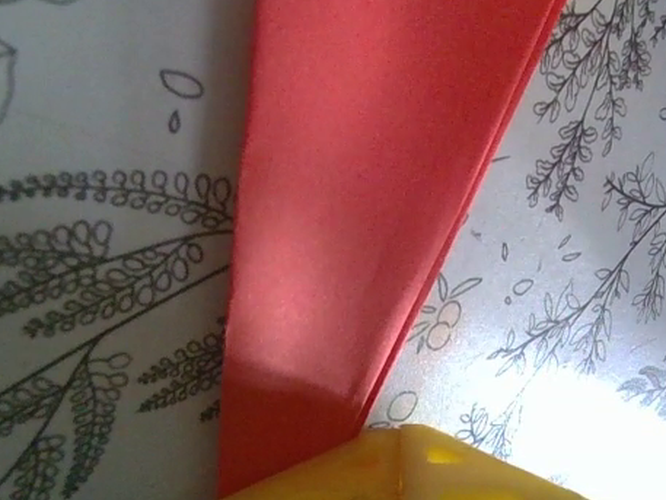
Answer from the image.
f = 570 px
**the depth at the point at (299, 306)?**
75 millimeters.

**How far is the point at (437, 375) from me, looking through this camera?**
95 millimeters.

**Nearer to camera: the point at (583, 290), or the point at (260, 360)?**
The point at (260, 360).

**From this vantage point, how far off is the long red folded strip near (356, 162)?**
74 millimeters.

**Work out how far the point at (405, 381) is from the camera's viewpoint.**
91 millimeters.

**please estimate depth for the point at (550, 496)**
66 millimeters.

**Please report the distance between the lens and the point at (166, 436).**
71 millimeters.

